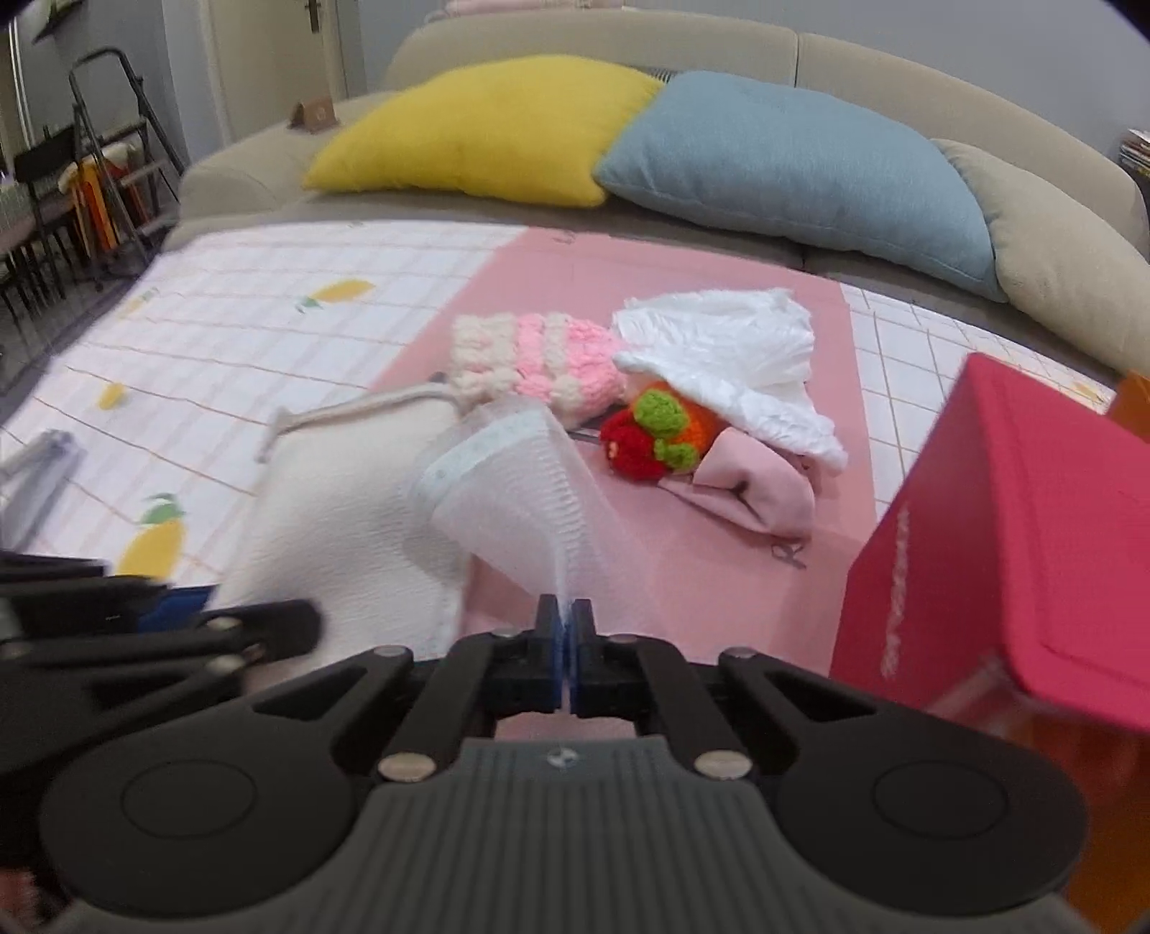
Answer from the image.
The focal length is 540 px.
width across the crochet fruit toy = 4.1 centimetres
camera proximity the white cloth located at [737, 351] vs the pink cloth located at [740, 481] = the pink cloth
the pink cloth located at [740, 481] / the crochet fruit toy located at [665, 432] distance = 3.8 centimetres
